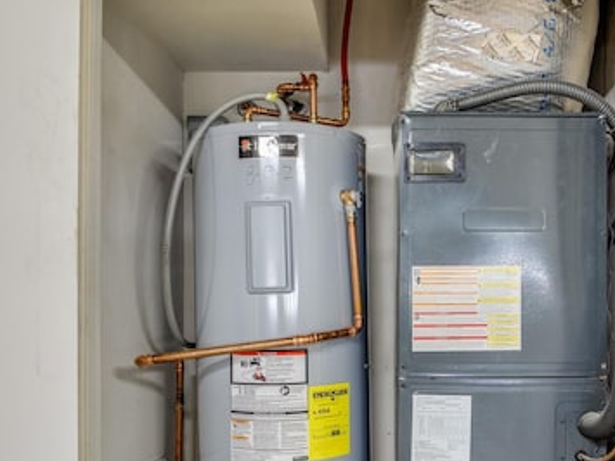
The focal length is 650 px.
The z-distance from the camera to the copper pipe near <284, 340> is 1.70 meters.
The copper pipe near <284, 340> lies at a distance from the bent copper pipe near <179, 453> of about 0.61 meters.
